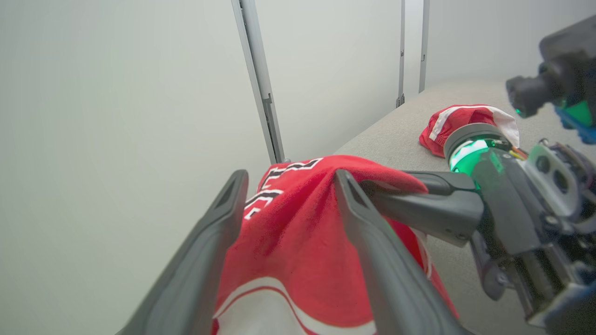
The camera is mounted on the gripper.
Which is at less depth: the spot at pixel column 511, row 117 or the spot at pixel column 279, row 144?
spot at pixel column 511, row 117
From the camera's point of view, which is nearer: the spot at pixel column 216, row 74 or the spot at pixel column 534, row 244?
spot at pixel column 534, row 244
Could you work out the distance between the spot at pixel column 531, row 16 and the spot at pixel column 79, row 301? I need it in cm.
185.7
